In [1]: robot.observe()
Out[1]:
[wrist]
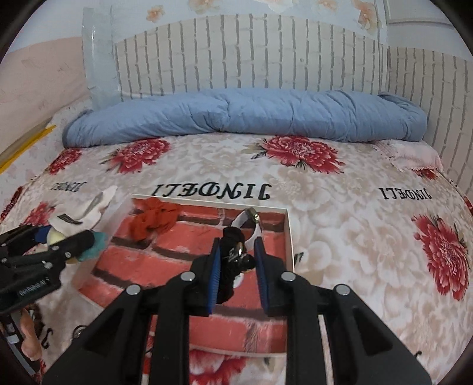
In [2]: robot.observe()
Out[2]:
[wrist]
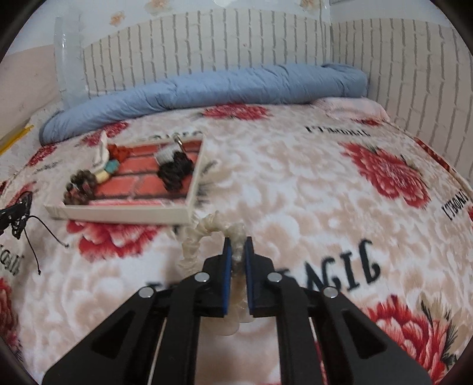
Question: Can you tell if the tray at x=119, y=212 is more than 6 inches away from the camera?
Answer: Yes.

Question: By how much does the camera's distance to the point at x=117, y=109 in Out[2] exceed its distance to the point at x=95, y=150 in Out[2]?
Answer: Around 7.9 inches.

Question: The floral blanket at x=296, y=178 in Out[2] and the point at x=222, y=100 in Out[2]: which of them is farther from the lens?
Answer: The point at x=222, y=100 in Out[2].

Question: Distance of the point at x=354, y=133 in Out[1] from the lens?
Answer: Around 23.3 inches.

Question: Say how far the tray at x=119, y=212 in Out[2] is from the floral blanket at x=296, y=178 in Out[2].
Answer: Around 11.2 inches.

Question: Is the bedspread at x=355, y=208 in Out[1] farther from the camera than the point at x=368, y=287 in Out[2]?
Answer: Yes.

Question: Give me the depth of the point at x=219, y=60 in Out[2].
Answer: Around 37.1 inches.

